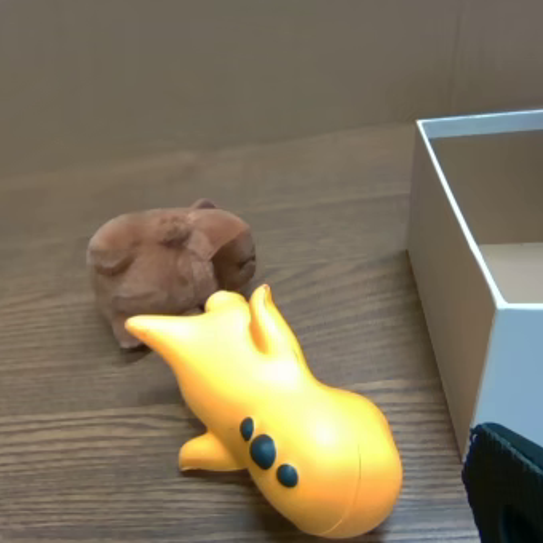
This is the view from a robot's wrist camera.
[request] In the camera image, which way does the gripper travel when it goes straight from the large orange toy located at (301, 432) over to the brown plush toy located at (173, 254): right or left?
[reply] left
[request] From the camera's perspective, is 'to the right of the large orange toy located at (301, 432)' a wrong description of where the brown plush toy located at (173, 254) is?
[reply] yes
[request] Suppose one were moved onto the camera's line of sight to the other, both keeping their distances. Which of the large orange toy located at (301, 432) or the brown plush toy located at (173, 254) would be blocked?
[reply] the brown plush toy
